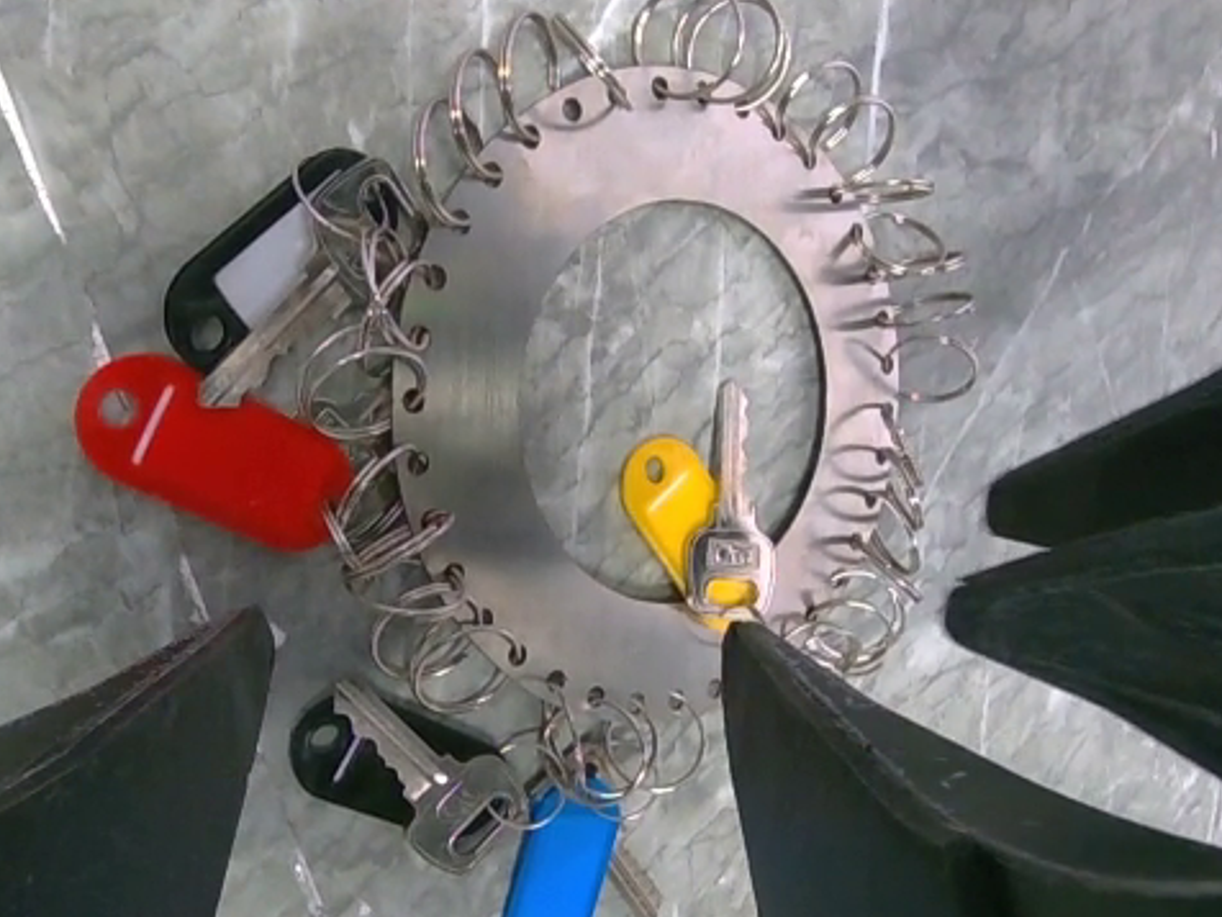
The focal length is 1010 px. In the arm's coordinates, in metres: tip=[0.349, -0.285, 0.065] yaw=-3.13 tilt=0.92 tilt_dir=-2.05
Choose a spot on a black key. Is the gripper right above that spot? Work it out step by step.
Black key: pixel (388, 764)
Going straight down, the gripper lands at: (366, 588)
Error right in the image ≈ 0.005 m
Error up in the image ≈ -0.035 m
Image right, in the arm's axes = (cos(yaw), sin(yaw)) = (cos(-3.13), sin(-3.13)) = (-1.000, -0.012)
Image up, in the arm's axes = (-sin(yaw), cos(yaw)) = (0.012, -1.000)
Move = error right * image right + error up * image up = 0.005 * (-1.000, -0.012) + (-0.035) * (0.012, -1.000) = (-0.005, 0.035) m
New position = tip + move = (0.349, -0.285) + (-0.005, 0.035) = (0.344, -0.250) m
Distance to move = sqrt((-0.005)^2 + 0.035^2) = 0.035 m
Lined up (within 0.02 m)? 0.035 >= 0.02, so no
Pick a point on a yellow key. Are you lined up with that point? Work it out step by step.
Yellow key: pixel (684, 512)
Going straight down, the gripper lands at: (366, 588)
Error right in the image ≈ 0.073 m
Error up in the image ≈ 0.011 m
Image right, in the arm's axes = (cos(yaw), sin(yaw)) = (cos(-3.13), sin(-3.13)) = (-1.000, -0.012)
Image up, in the arm's axes = (-sin(yaw), cos(yaw)) = (0.012, -1.000)
Move = error right * image right + error up * image up = 0.073 * (-1.000, -0.012) + 0.011 * (0.012, -1.000) = (-0.073, -0.012) m
New position = tip + move = (0.349, -0.285) + (-0.073, -0.012) = (0.276, -0.297) m
Distance to move = sqrt((-0.073)^2 + (-0.012)^2) = 0.074 m
Lined up (within 0.02 m)? 0.074 >= 0.02, so no
